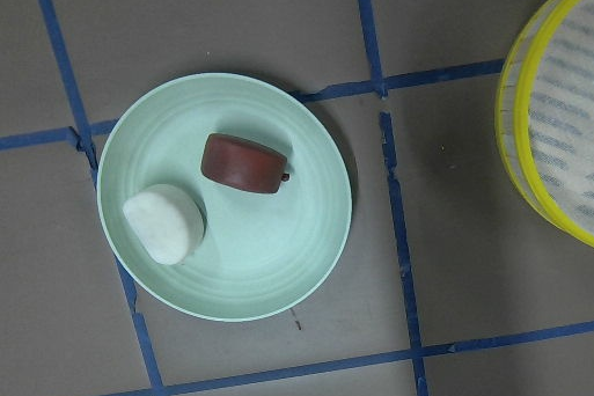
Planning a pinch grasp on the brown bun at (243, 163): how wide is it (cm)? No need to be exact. It's about 4 cm across.
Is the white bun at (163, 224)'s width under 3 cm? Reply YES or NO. NO.
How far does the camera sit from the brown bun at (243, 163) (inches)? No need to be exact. It's roughly 16 in from the lens.
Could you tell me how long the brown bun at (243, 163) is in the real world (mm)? I'd guess 66 mm.
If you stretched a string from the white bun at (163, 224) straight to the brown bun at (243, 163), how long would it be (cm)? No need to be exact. About 8 cm, straight-line.
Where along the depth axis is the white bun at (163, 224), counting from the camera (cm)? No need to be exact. 41 cm.
